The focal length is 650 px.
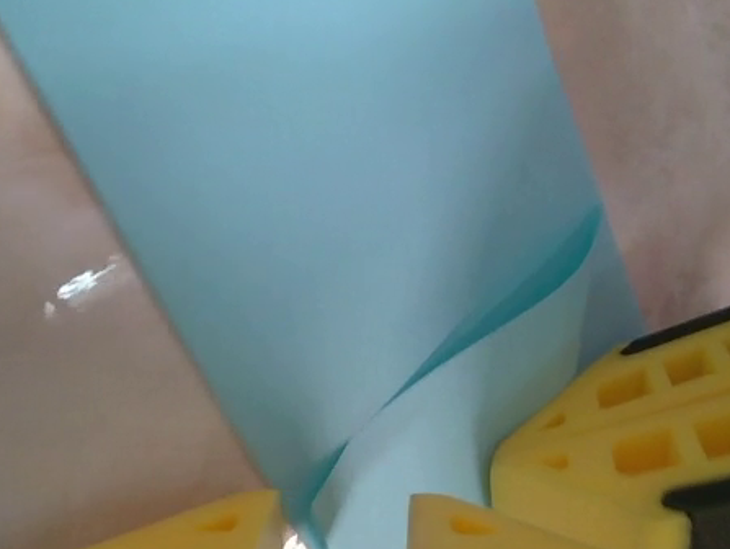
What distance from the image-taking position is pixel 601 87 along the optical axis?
14.5 cm

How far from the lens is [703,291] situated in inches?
6.65

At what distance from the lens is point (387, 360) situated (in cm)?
11.0

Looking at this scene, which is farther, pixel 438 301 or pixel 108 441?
pixel 438 301

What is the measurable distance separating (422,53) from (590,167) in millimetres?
50

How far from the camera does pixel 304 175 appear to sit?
0.101 m

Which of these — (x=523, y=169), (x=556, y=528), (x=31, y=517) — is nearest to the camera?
(x=31, y=517)

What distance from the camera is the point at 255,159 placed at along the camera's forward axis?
9.6 cm

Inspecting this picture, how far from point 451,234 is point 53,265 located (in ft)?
0.223

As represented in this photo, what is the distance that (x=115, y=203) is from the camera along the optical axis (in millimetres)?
84

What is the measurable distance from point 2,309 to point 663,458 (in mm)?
99

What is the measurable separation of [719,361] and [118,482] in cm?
9.8

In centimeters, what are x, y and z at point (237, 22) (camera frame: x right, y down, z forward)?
(-1.9, -3.7, 9.5)

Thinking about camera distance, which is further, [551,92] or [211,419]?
[551,92]

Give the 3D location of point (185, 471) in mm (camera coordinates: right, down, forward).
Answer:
(-26, 28, 90)

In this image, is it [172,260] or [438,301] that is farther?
[438,301]

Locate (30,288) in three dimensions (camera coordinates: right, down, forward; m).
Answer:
(-0.042, 0.002, 0.078)

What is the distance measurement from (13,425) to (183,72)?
52mm

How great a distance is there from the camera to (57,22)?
0.080 m

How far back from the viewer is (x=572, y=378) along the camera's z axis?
0.138 metres

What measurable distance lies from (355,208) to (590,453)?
0.184 feet

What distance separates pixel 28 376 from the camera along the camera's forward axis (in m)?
0.078

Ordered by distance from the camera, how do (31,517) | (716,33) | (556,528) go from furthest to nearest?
(716,33) → (556,528) → (31,517)
